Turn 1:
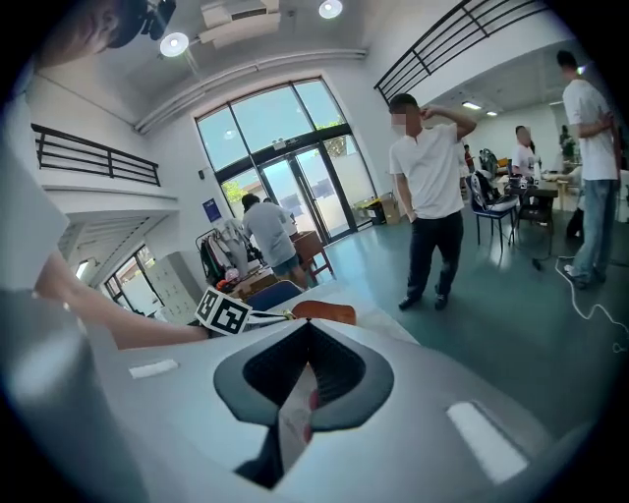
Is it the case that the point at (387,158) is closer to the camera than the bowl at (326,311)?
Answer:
nope
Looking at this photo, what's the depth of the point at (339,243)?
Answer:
approx. 11.7 feet
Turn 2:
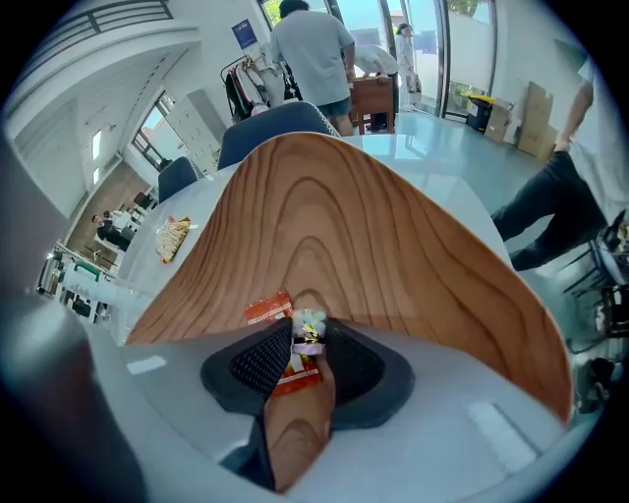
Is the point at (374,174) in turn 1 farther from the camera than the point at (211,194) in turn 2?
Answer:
yep
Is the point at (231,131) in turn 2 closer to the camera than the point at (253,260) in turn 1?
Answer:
yep
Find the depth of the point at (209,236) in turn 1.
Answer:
approx. 8.5 feet
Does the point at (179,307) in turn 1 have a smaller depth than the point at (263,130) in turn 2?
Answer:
nope
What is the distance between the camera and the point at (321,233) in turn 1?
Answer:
approx. 11.8 feet
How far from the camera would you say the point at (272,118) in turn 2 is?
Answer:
approx. 1.0 feet
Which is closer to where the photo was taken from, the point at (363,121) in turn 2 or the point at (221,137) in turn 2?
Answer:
the point at (363,121) in turn 2
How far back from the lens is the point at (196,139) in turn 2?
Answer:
approx. 7.0 feet
